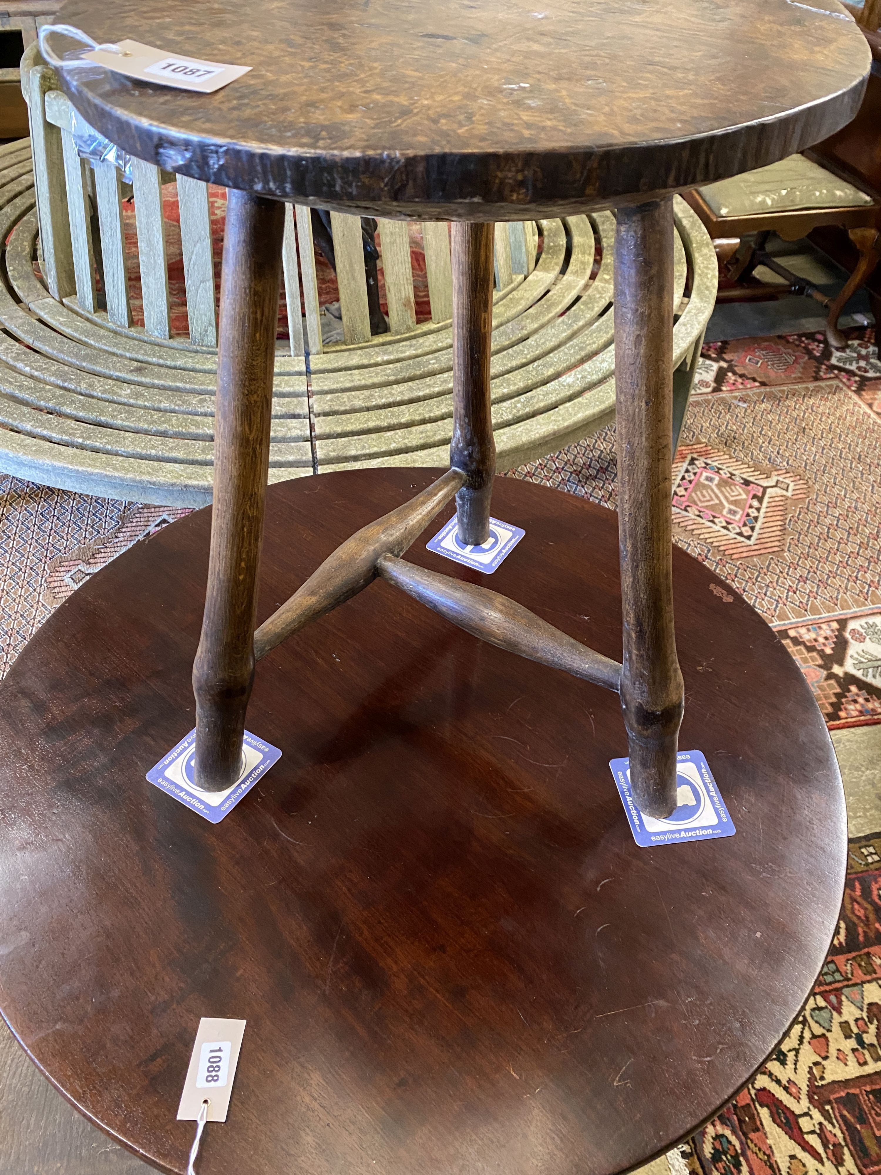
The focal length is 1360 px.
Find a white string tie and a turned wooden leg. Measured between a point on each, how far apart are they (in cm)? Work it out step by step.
White string tie: pixel (77, 38), depth ~ 86.6 cm
Turned wooden leg: pixel (647, 498), depth ~ 91.0 cm
Difference in the image plane ~ 47.2 cm
Depth difference = 91.0 - 86.6 = 4.4 cm
Straight-line distance = sqrt(difference in the image plane**2 + depth difference**2) = sqrt(47.2**2 + 4.4**2) = 47.4 cm
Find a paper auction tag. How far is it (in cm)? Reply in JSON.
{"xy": [167, 67], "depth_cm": 80.7}
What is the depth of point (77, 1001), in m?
0.951
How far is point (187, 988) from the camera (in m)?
0.962
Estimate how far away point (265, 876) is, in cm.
103.8
